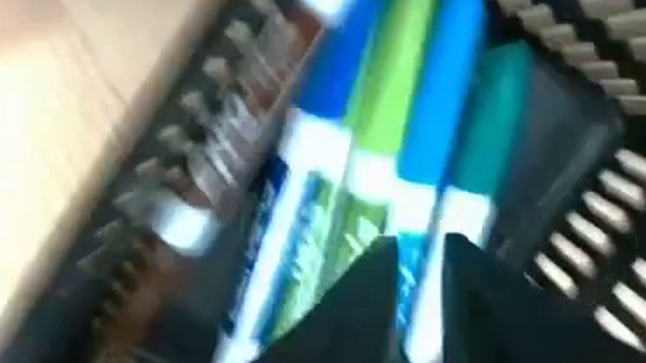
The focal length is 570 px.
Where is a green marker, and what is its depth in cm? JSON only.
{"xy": [346, 226], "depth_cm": 12.7}
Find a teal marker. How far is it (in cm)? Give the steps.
Pixel: (489, 128)
Endpoints: (442, 198), (494, 213)
Size in pixels = sqrt((494 - 442)^2 + (213 - 198)^2) = 54 px
True size: about 1.3 cm
Depth = focal length * true size / size in pixels = 570 * 1.3 / 54 = 13.7 cm
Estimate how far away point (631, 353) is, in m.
0.06
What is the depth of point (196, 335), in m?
0.14
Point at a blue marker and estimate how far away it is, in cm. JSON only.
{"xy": [454, 44], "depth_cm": 12.5}
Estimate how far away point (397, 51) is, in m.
0.12
